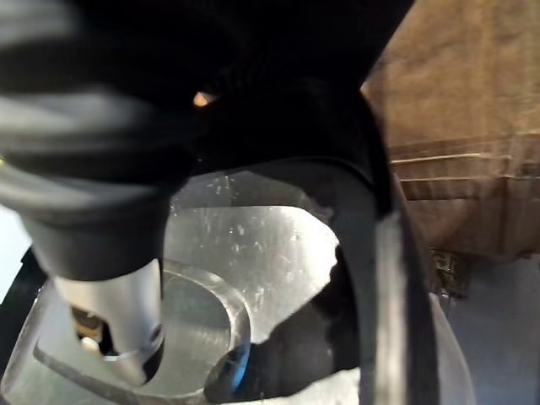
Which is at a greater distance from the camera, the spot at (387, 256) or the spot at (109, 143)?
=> The spot at (387, 256)
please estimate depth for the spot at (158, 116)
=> 5.4 cm
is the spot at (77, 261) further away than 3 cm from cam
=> Yep
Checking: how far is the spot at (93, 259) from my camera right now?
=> 6.1 cm
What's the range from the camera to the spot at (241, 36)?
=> 6.8 cm
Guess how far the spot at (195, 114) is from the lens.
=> 6.2 cm
